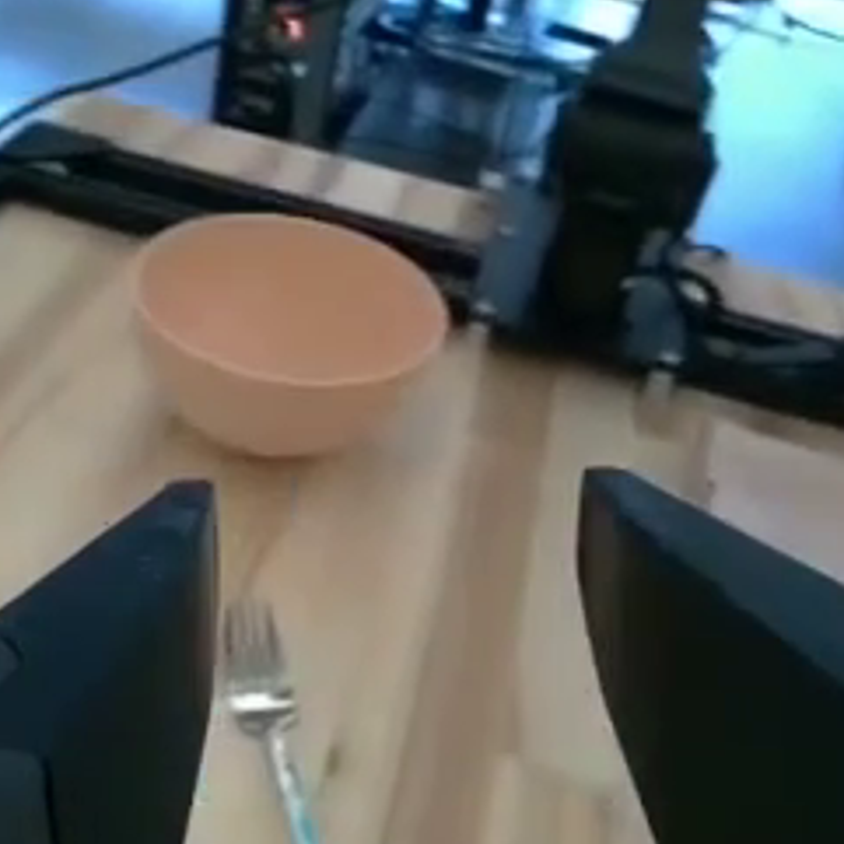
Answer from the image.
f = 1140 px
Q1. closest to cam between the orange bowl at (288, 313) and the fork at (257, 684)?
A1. the fork

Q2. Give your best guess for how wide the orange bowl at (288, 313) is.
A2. 14.4 centimetres

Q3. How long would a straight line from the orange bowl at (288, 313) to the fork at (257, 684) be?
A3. 21.8 centimetres

